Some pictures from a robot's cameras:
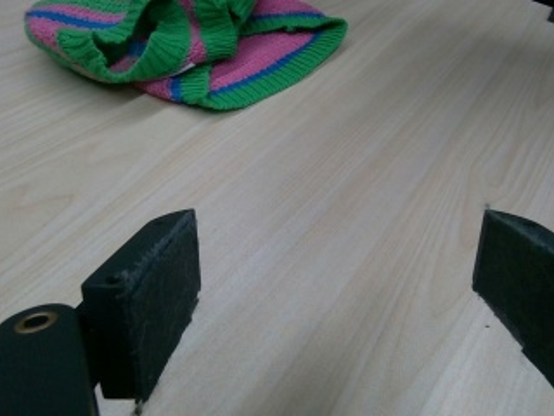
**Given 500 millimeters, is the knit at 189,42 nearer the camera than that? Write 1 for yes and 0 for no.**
1

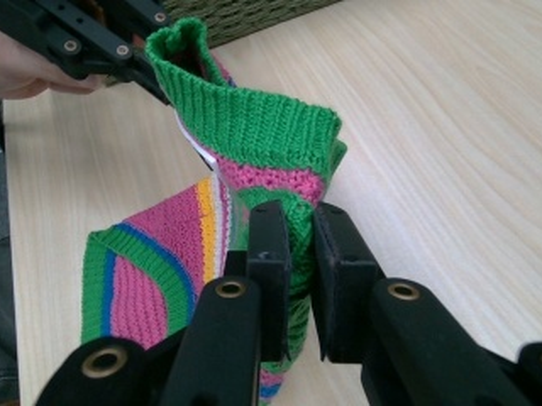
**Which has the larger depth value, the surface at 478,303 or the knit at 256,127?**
surface at 478,303

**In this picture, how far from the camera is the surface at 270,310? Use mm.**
75

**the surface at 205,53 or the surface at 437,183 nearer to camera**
surface at 205,53

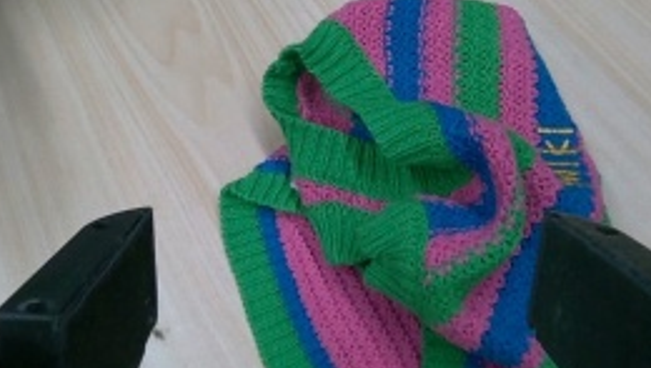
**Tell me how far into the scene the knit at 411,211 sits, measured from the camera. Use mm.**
182

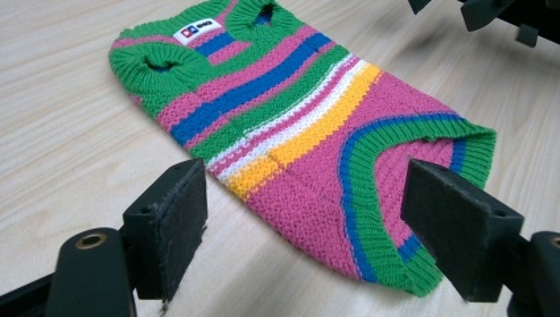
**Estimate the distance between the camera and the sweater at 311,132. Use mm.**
188

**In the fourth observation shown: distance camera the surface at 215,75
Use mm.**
199

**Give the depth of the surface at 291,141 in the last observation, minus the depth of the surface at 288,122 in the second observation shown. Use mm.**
54

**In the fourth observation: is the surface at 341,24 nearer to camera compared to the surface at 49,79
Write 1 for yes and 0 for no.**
0

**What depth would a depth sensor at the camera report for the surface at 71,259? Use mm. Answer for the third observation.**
74

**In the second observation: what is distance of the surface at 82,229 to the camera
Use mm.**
291

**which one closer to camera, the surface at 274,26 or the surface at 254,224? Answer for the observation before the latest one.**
surface at 254,224

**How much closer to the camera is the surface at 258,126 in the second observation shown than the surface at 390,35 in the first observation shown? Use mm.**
180

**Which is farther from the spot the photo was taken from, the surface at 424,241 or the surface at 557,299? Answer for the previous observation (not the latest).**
surface at 424,241

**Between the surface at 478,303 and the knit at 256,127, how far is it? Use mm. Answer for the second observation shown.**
191

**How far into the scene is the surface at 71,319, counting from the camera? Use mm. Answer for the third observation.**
63

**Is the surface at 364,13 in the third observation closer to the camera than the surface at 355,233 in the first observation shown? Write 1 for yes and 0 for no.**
0

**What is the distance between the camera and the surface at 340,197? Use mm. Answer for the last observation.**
160

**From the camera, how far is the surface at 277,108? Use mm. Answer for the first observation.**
239

